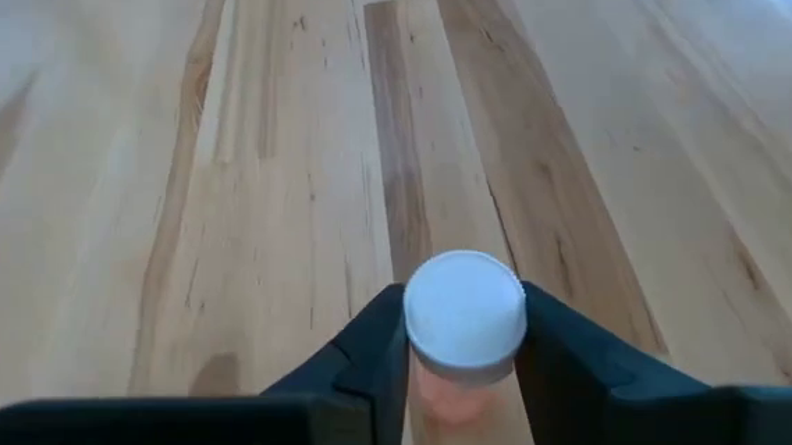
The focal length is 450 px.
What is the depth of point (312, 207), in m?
0.189
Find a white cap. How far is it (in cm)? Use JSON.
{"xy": [464, 294], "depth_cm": 9.1}
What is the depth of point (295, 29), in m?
0.261
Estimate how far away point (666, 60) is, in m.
0.226
